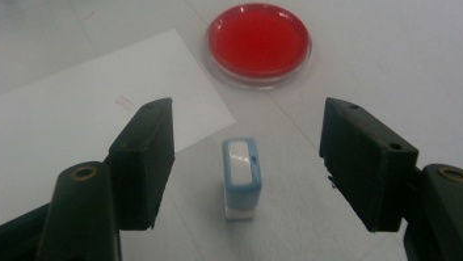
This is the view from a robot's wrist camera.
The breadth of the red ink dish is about 7.4 centimeters.
